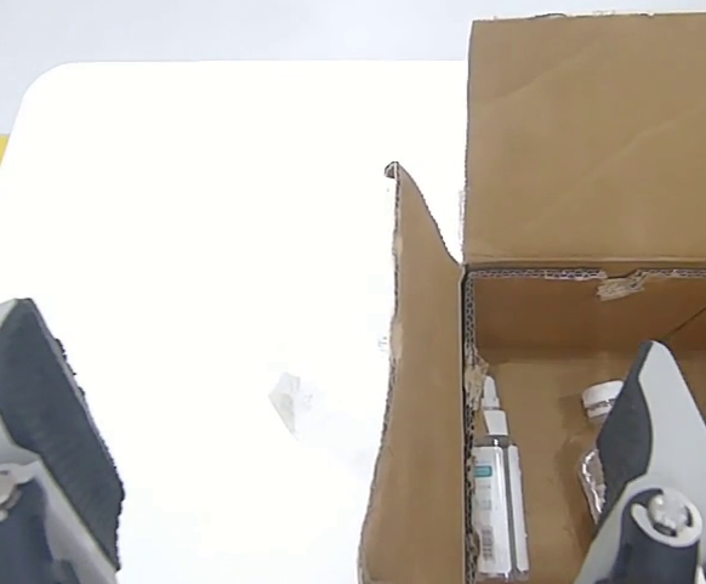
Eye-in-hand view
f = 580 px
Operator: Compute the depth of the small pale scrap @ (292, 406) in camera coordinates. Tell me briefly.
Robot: Estimated at 46.6 centimeters.
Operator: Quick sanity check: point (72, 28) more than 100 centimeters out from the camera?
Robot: yes
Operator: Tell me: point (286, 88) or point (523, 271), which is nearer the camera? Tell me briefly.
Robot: Point (523, 271) is nearer the lens.
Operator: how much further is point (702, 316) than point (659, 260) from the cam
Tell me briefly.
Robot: Approximately 6.2 centimeters.
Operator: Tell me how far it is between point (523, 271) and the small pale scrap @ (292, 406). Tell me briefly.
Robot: My estimate is 22.6 centimeters.
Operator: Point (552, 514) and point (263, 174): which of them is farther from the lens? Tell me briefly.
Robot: The more distant is point (263, 174).
